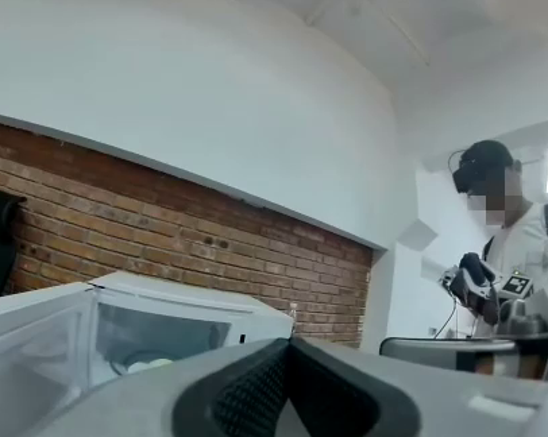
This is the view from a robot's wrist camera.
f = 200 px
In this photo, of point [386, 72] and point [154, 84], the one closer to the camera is point [154, 84].
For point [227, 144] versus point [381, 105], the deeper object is point [381, 105].
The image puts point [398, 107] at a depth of 1707 millimetres.
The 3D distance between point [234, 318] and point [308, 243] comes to 782 millimetres.
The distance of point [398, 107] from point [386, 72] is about 388 millimetres.
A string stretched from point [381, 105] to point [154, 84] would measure 1749 millimetres.
